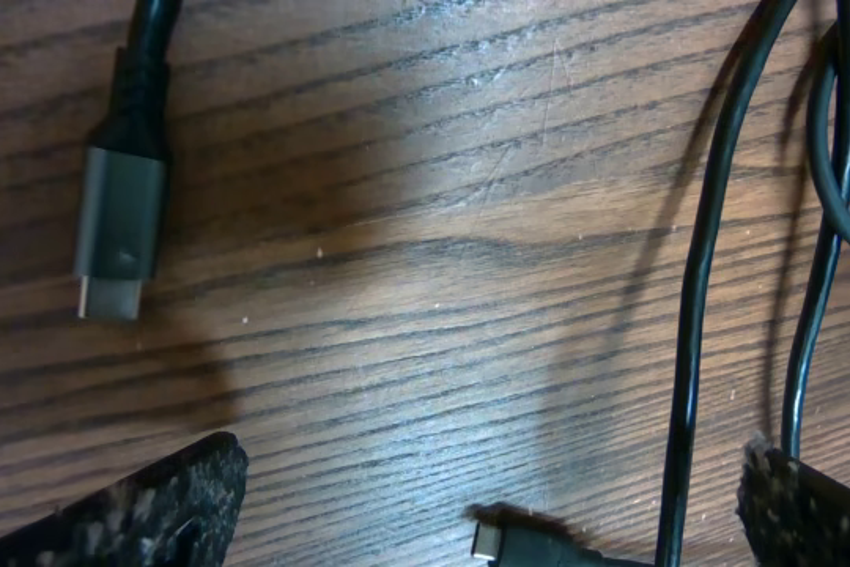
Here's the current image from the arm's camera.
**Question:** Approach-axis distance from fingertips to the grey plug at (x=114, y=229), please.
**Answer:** 0.6 centimeters.

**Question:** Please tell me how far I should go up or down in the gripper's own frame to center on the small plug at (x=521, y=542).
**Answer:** 4.5 centimeters down.

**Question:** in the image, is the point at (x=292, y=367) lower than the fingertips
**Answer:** No.

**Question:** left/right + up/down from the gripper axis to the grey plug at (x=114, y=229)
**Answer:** 6.1 centimeters to the left / 4.5 centimeters up.

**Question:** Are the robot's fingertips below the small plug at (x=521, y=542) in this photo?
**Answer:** No.

